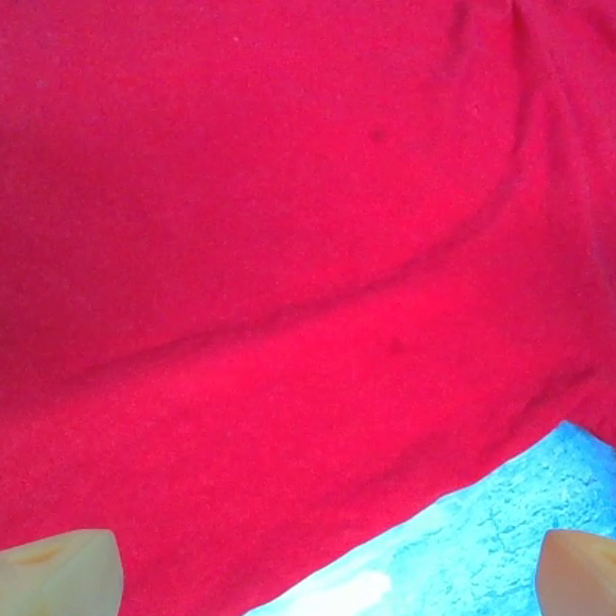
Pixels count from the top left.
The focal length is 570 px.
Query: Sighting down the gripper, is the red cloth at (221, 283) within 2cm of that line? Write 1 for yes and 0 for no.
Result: 0
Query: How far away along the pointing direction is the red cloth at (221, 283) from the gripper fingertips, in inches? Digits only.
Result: 6.0
